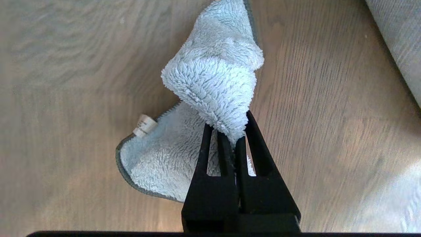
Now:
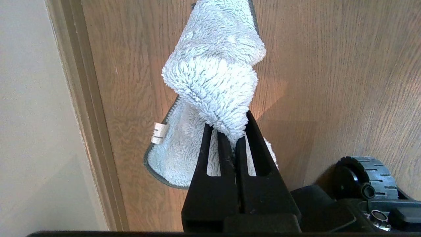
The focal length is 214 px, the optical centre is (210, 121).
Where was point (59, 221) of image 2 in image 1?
out of view
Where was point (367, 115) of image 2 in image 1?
out of view
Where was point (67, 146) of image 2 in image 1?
out of view
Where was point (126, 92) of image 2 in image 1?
out of view
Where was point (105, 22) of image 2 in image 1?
out of view
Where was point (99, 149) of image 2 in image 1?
out of view
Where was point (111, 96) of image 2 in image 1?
out of view
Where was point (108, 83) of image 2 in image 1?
out of view
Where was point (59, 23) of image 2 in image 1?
out of view
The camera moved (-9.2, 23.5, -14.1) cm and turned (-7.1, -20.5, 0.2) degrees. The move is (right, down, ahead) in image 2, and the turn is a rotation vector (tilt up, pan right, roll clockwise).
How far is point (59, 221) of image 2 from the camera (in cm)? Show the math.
Match in image 1: out of view, so can't triangulate
Estimated depth: about 38.6 cm
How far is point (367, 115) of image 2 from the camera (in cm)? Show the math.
Match in image 1: out of view, so can't triangulate
Estimated depth: about 47.7 cm
